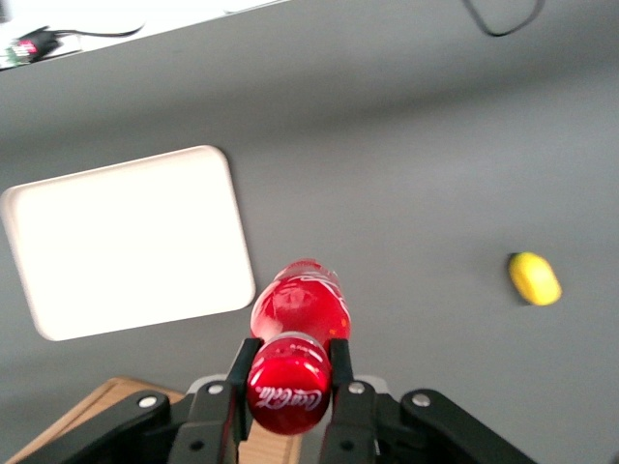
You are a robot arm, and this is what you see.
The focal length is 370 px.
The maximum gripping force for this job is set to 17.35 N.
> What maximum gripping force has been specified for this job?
17.35 N
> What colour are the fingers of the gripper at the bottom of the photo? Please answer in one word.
Black
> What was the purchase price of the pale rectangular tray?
The photo does not show what the tray cost, so its price cannot be determined.
> Can you tell how far the tray at pixel (132, 239) is from the camera?
Around 595 mm
> How wide is the yellow lemon at pixel (534, 278), so I know how far to open the claw?
Around 60 mm
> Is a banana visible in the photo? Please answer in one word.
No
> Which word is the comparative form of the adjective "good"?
The comparative form of "good" is "better".
